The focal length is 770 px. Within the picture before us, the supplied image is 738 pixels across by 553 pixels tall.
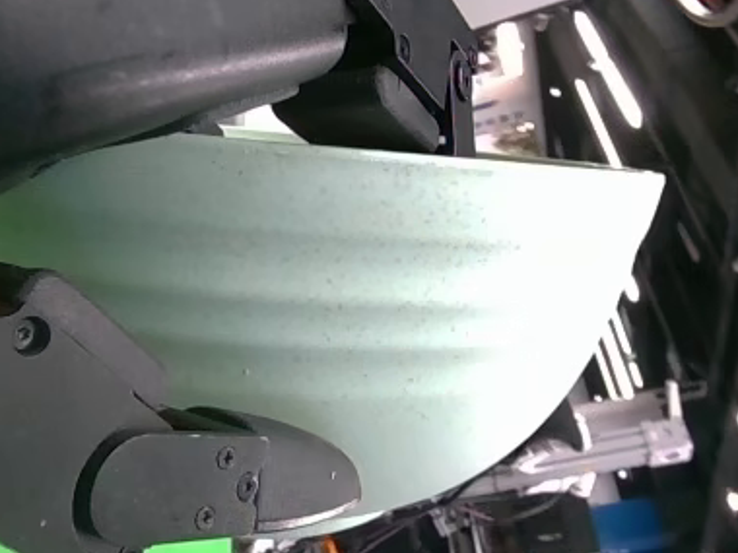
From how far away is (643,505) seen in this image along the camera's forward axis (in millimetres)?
5757

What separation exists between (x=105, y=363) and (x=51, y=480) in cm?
1.7

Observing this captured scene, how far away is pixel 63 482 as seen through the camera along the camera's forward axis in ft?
0.340

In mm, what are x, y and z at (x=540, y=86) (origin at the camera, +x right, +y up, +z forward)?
(1180, 1308, 5229)

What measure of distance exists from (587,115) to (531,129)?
39.3cm

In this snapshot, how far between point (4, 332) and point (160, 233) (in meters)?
0.039

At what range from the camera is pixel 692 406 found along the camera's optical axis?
572.6cm

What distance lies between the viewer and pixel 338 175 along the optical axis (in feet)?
0.424

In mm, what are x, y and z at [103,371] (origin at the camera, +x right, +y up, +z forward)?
(-38, -13, 108)

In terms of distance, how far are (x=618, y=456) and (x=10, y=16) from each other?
8.600 feet

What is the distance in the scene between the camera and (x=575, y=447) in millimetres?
2061

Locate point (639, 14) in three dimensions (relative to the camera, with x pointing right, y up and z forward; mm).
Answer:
(1752, 1696, 4900)

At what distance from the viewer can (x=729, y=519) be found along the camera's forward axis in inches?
217.21

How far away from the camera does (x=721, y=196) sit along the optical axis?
4.805 metres

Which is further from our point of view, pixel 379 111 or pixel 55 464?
pixel 379 111

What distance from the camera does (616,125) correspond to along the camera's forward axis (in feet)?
17.477

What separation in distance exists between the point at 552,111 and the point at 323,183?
5.462 m

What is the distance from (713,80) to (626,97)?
0.576m

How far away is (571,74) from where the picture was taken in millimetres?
5190

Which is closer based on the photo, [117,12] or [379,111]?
[117,12]
